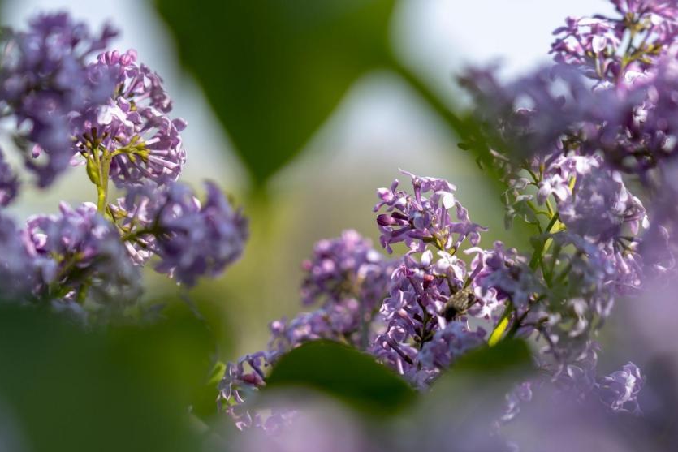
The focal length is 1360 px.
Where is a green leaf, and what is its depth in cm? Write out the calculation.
Pixel: (343, 377)
Opposite edges: (278, 361), (414, 396)
Span in the image = sqrt((414 - 278)^2 + (396 - 361)^2) = 140 px
Real span: about 4.5 cm
Distance = focal length * real span / span in the image = 1360 * 4.5 / 140 = 43.7 cm
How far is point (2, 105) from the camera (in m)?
0.460
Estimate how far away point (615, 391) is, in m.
0.622
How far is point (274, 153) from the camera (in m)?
0.253
